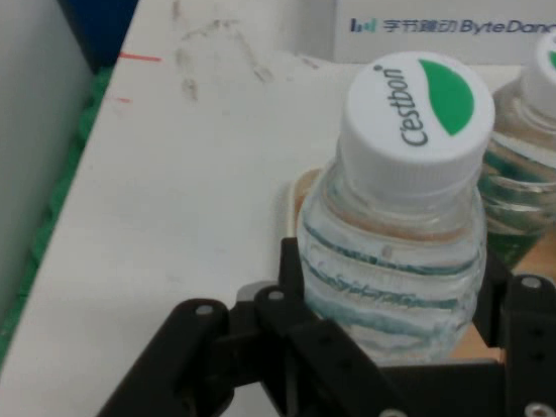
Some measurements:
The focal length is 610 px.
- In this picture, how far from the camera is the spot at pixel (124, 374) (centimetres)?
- 39 centimetres
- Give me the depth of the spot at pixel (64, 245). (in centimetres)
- 43 centimetres
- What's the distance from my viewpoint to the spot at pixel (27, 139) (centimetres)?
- 63 centimetres
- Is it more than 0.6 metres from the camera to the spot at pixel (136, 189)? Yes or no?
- no
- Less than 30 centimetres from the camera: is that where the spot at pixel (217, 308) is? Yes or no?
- yes
